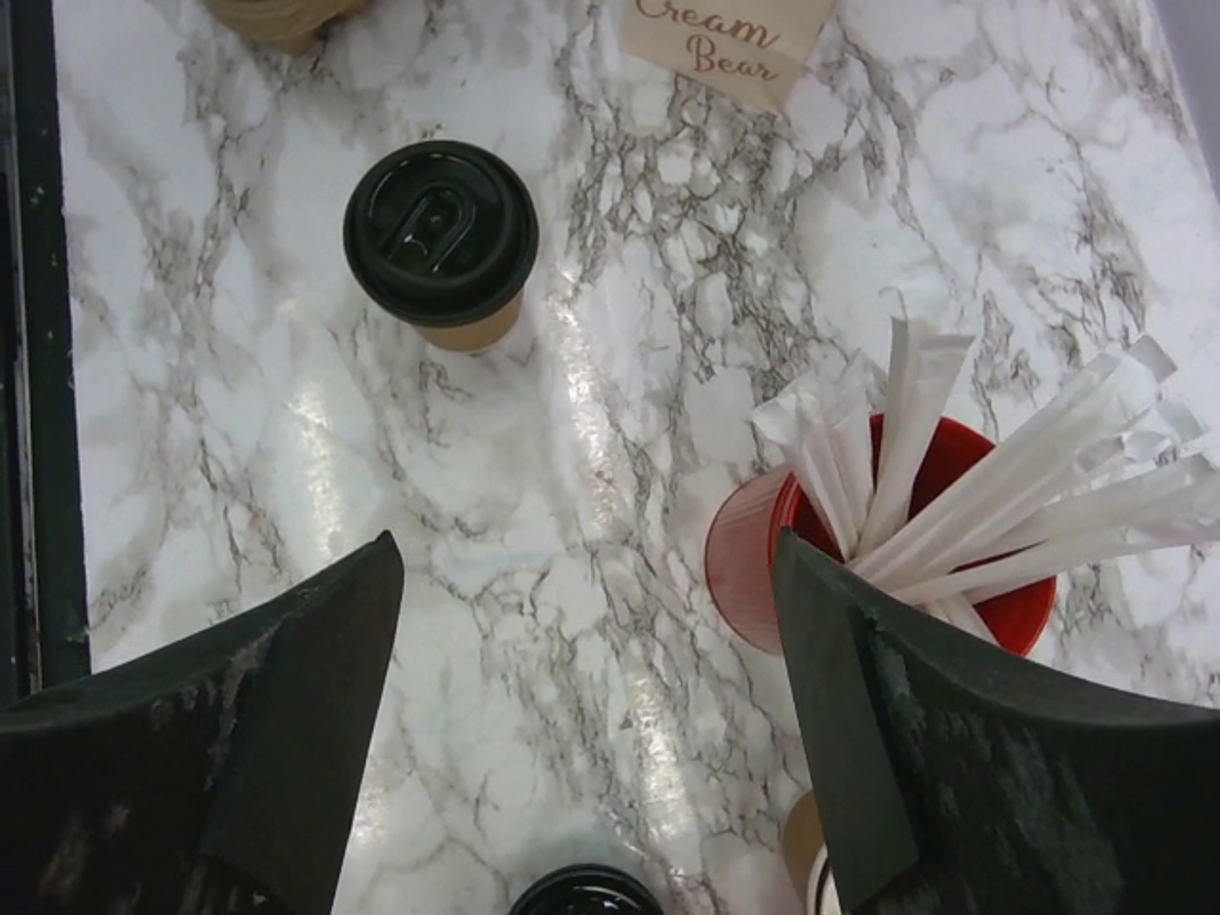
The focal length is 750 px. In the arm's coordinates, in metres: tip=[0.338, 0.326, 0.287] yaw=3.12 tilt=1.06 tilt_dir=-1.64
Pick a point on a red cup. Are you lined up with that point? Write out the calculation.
Red cup: pixel (1018, 614)
Where the gripper would land if lowered straight down: (560, 590)
Gap right in the image ~ 0.172 m
Gap up in the image ~ -0.013 m
Image right, in the arm's axes = (cos(yaw), sin(yaw)) = (cos(3.12), sin(3.12)) = (-1.000, 0.022)
Image up, in the arm's axes = (-sin(yaw), cos(yaw)) = (-0.022, -1.000)
Move = gap right * image right + gap up * image up = 0.172 * (-1.000, 0.022) + (-0.013) * (-0.022, -1.000) = (-0.172, 0.017) m
New position = tip + move = (0.338, 0.326) + (-0.172, 0.017) = (0.166, 0.343) m
Length of the move = sqrt((-0.172)**2 + 0.017**2) = 0.173 m
Lined up (within 0.02 m)? 0.173 >= 0.02, so no
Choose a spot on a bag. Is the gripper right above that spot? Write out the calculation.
Bag: pixel (748, 48)
Where the gripper would land if lowered straight down: (560, 590)
Gap right in the image ~ 0.104 m
Gap up in the image ~ 0.304 m
Image right, in the arm's axes = (cos(yaw), sin(yaw)) = (cos(3.12), sin(3.12)) = (-1.000, 0.022)
Image up, in the arm's axes = (-sin(yaw), cos(yaw)) = (-0.022, -1.000)
Move = gap right * image right + gap up * image up = 0.104 * (-1.000, 0.022) + 0.304 * (-0.022, -1.000) = (-0.111, -0.302) m
New position = tip + move = (0.338, 0.326) + (-0.111, -0.302) = (0.227, 0.024) m
Length of the move = sqrt((-0.111)**2 + (-0.302)**2) = 0.322 m
Lined up (within 0.02 m)? 0.322 >= 0.02, so no
